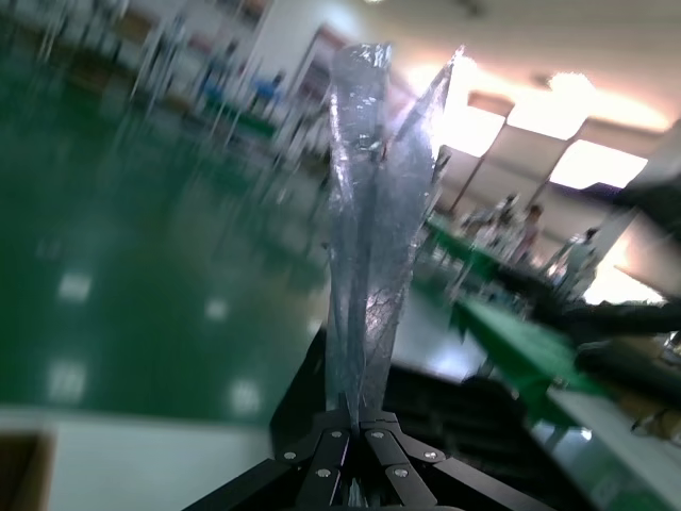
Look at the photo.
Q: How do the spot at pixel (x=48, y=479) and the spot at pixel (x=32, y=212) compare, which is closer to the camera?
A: the spot at pixel (x=48, y=479)
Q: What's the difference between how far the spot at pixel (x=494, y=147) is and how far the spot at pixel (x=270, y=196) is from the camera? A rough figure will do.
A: ~2.1 metres
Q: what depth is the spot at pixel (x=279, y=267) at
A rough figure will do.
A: ~3.1 metres
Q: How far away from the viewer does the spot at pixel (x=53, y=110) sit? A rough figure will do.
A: ~3.7 metres
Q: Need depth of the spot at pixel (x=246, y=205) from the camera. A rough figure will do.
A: ~4.1 metres
